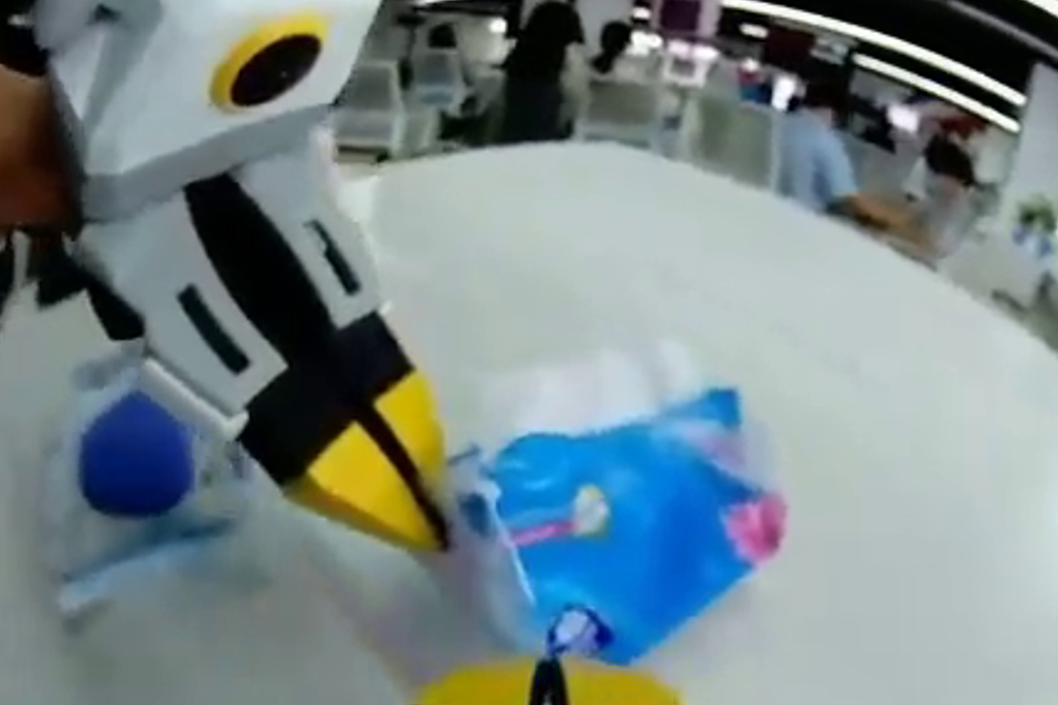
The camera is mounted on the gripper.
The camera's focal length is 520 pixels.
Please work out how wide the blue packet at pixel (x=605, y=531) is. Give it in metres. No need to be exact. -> 0.07
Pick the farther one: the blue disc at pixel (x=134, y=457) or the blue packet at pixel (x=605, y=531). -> blue disc
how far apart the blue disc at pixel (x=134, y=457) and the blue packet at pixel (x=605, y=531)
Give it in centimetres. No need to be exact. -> 25
